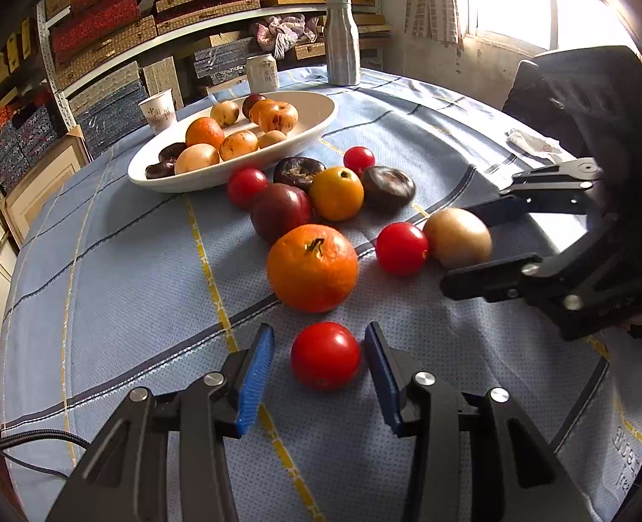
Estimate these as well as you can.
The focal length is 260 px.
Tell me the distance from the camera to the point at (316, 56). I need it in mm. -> 1100 millimeters
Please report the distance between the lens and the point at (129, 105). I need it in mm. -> 824 millimeters
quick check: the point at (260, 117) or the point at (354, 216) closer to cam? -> The point at (354, 216)
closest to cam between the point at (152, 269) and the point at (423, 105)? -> The point at (152, 269)
